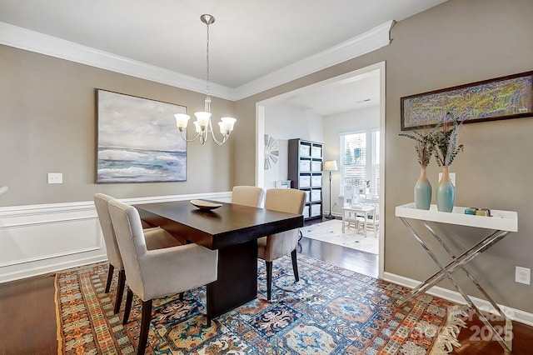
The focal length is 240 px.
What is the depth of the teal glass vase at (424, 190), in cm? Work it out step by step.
Edges: (423, 165), (422, 210)
Physical size ≈ 36.5 cm
Size in pixels = √((423 − 422)² + (210 − 165)²) = 45 px
Depth = focal length × physical size ÷ size in pixels = 240 × 36.5 ÷ 45 = 194.7 cm
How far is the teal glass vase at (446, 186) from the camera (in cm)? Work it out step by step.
Edges: (445, 165), (445, 212)
Physical size ≈ 36.2 cm
Size in pixels = 212 − 165 = 47 px
Depth = focal length × physical size ÷ size in pixels = 240 × 36.2 ÷ 47 = 184.9 cm
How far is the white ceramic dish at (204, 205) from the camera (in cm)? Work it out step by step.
Edges: (189, 201), (221, 206)
Physical size ≈ 32.4 cm
Size in pixels = √((221 − 189)² + (206 − 201)²) = 32 px
Depth = focal length × physical size ÷ size in pixels = 240 × 32.4 ÷ 32 = 243.0 cm
